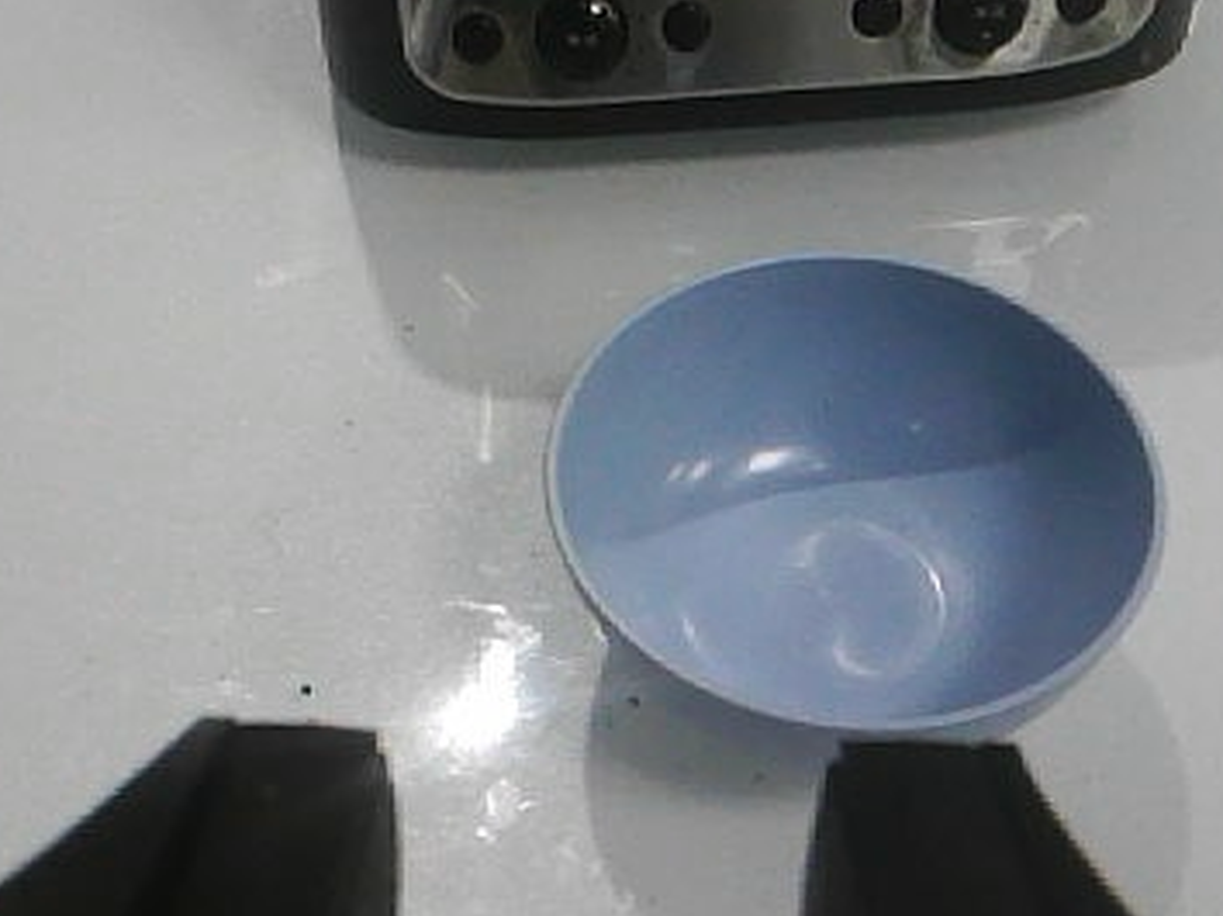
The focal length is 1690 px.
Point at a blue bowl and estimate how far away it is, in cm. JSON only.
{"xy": [855, 492], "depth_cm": 43.0}
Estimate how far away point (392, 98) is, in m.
0.499
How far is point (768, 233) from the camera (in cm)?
50.1
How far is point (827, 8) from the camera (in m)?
0.485
